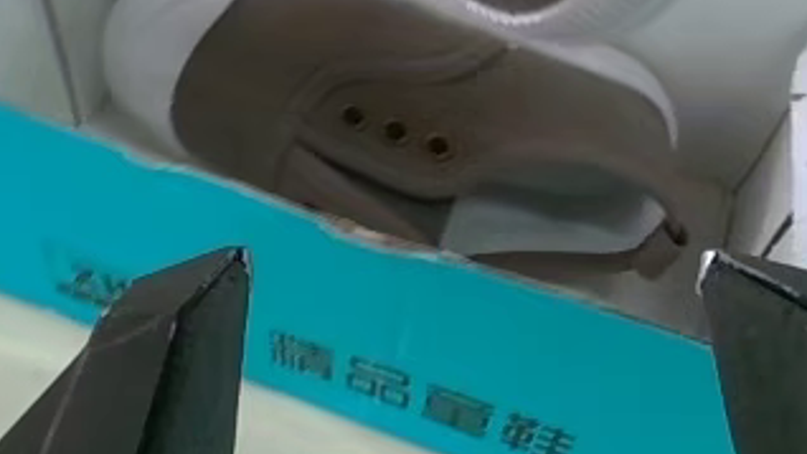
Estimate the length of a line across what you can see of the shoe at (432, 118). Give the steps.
Actual size ≈ 15.3 cm
Endpoints: (116, 9), (672, 201)
Size in pixels = √((672 - 116)² + (201 - 9)²) = 588 px
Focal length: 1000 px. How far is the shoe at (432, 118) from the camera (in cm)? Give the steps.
Distance = focal length · actual size / size in pixels = 1000 · 15.3 / 588 = 26.0 cm
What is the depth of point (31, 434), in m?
0.069
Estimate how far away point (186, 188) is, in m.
0.191
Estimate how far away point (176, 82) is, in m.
0.257
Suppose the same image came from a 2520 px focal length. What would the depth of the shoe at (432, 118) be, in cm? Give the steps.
Distance = focal length · actual size / size in pixels = 2520 · 15.3 / 588 = 65.6 cm
